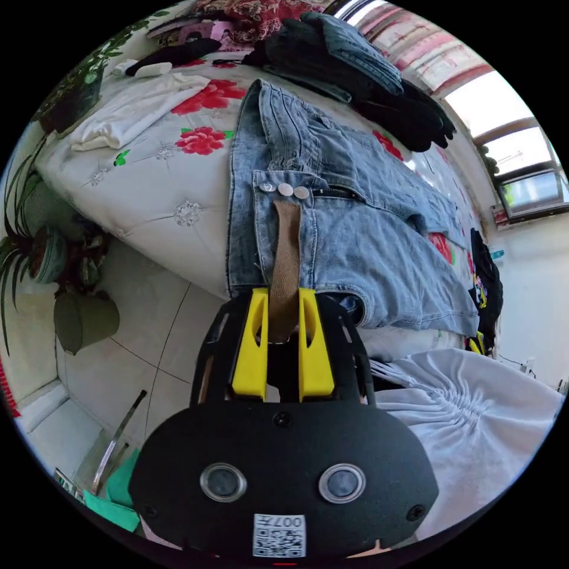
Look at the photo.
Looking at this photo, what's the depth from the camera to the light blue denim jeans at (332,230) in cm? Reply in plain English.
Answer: It's 25.7cm away.
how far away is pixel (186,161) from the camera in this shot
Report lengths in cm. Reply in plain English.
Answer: Its depth is about 22.9cm.
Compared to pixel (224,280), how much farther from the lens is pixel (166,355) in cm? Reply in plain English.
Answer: Just about 77.0cm.
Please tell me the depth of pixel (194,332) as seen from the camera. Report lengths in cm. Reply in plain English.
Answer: Estimated at 109.7cm.
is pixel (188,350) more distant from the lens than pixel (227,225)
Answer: yes
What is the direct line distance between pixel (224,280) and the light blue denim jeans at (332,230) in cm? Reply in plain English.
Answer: Around 19.0cm, point to point.
